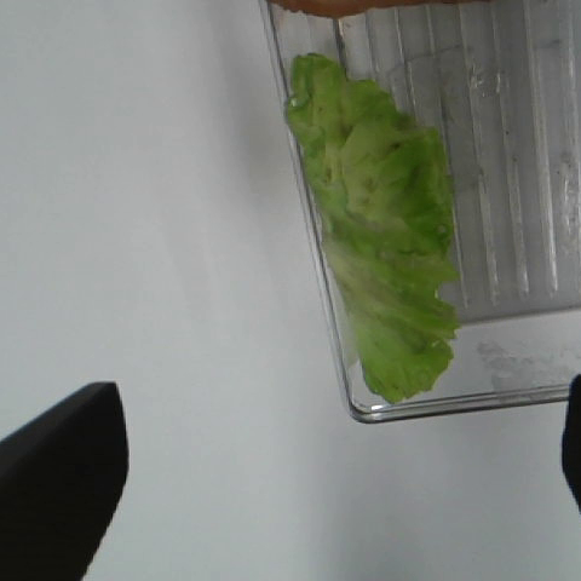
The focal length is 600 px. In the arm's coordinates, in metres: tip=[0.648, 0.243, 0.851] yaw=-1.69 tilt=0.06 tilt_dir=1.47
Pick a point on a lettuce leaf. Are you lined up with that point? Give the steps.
Lettuce leaf: pixel (374, 166)
Going straight down, the gripper lands at: (352, 298)
Error right in the image ≈ 0.005 m
Error up in the image ≈ 0.031 m
Image right, in the arm's axes = (cos(yaw), sin(yaw)) = (cos(-1.69), sin(-1.69)) = (-0.119, -0.993)
Image up, in the arm's axes = (-sin(yaw), cos(yaw)) = (0.993, -0.119)
Move = error right × image right + error up × image up = 0.005 × (-0.119, -0.993) + 0.031 × (0.993, -0.119) = (0.030, -0.009) m
New position = tip + move = (0.648, 0.243) + (0.030, -0.009) = (0.678, 0.234) m
Length of the move = √(0.030² + (-0.009)²) = 0.031 m
Lined up (within 0.02 m)? 0.031 ≥ 0.02, so no
